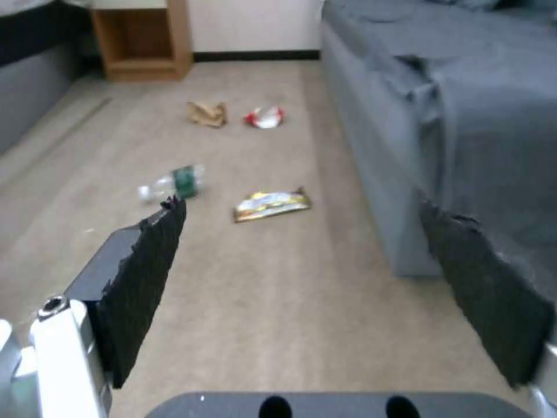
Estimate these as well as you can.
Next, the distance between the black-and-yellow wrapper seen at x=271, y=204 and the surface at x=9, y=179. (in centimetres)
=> 84.5 cm
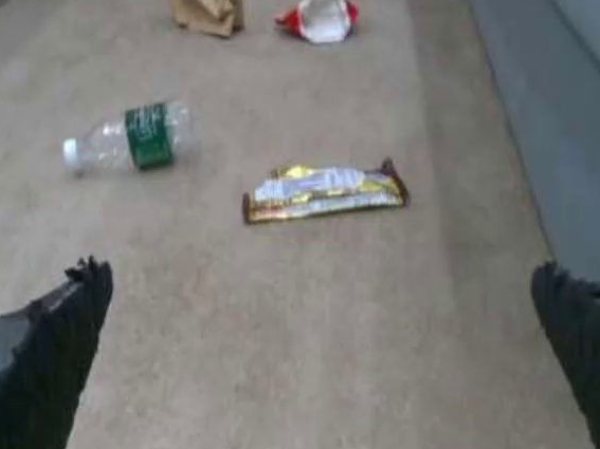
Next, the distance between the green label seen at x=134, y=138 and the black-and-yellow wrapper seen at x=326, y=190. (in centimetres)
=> 26.4 cm
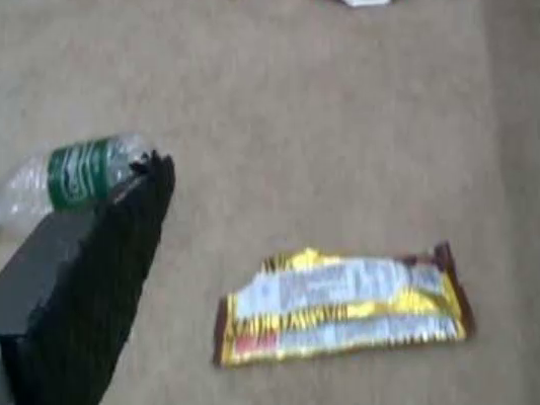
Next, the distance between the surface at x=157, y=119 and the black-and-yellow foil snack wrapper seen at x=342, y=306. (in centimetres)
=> 30.6 cm
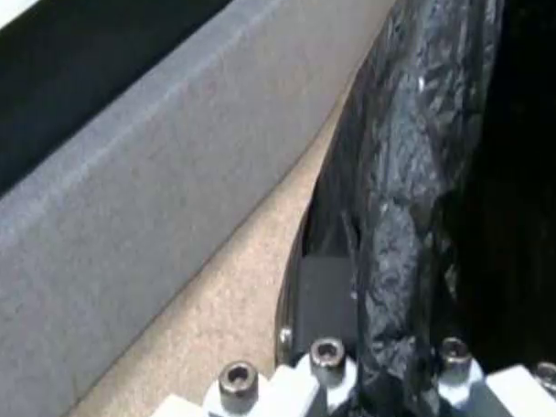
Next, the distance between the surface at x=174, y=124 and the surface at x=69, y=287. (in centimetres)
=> 15.1 cm
